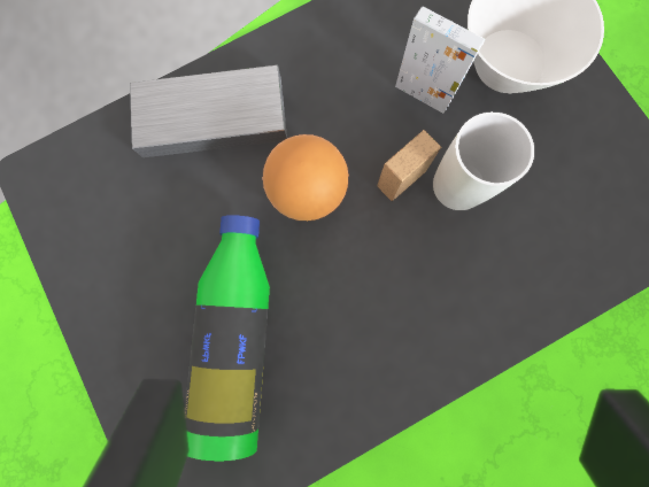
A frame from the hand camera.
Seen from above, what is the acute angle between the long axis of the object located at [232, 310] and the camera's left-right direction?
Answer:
About 87°
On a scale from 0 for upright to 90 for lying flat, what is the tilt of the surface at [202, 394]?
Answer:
About 69°
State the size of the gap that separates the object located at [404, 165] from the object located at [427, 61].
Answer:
About 4.9 centimetres
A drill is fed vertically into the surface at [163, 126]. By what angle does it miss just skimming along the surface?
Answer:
About 90°
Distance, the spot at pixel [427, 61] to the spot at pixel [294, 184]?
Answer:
About 13.9 centimetres
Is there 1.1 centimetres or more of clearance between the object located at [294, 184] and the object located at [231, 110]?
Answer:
Yep
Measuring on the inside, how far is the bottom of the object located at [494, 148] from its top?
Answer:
About 8.3 centimetres
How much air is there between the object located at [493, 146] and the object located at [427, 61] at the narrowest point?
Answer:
About 4.0 centimetres
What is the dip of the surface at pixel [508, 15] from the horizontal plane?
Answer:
About 66°
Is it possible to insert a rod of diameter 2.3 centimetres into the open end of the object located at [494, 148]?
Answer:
Yep
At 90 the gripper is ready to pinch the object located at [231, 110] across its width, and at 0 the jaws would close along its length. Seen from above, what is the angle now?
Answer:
About 8°
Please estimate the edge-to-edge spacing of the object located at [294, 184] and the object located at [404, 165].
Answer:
About 2.6 centimetres
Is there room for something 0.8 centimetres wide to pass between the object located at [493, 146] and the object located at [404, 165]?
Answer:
Nope
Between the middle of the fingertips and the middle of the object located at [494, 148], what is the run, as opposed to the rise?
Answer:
About 16.2 centimetres
